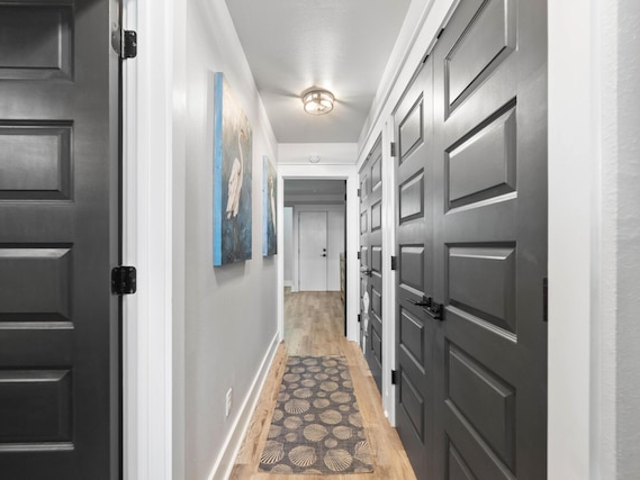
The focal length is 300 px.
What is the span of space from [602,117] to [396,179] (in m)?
1.43

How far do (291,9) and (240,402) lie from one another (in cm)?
229

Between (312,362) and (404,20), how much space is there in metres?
2.88

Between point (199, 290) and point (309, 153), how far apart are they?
2.80m

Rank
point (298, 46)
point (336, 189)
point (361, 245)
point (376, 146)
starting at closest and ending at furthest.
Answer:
point (298, 46) < point (376, 146) < point (361, 245) < point (336, 189)

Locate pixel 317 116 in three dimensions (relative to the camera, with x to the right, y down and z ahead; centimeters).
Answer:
(-2, -121, 291)

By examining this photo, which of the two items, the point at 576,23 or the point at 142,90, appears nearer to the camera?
the point at 576,23

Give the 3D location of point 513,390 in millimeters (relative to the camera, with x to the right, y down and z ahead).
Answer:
(498, 388, 762)

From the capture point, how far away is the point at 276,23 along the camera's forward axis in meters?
1.70

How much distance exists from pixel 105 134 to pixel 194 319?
0.70m

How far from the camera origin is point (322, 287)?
25.5ft

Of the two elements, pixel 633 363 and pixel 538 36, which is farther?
pixel 538 36

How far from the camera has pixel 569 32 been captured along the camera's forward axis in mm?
559

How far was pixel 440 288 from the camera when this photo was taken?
123 centimetres

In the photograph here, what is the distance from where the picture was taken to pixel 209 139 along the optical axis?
1.41 m

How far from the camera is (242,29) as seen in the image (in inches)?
70.1

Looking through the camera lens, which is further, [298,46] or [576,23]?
[298,46]

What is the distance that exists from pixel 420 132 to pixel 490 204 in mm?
763

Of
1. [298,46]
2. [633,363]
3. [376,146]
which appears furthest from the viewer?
[376,146]

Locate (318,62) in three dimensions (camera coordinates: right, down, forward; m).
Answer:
(-0.01, -1.23, 2.06)

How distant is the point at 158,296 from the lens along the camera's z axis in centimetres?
95

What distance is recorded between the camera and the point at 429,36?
1323mm

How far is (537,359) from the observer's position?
26.5 inches
